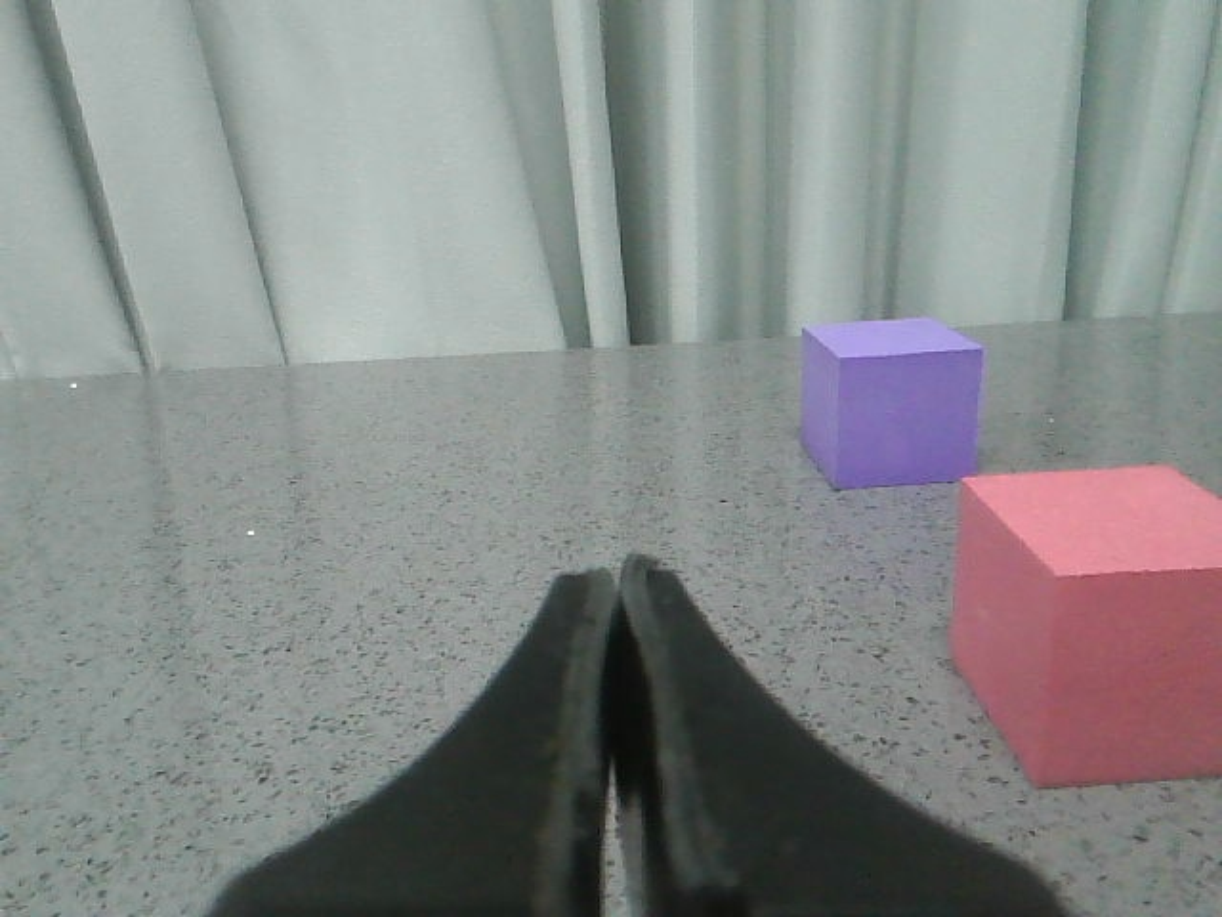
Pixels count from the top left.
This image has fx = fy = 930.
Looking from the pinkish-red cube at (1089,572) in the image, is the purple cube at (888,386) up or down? up
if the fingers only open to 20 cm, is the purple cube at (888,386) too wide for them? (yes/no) no
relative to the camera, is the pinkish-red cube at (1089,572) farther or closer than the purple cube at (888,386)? closer
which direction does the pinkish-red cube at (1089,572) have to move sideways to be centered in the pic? left
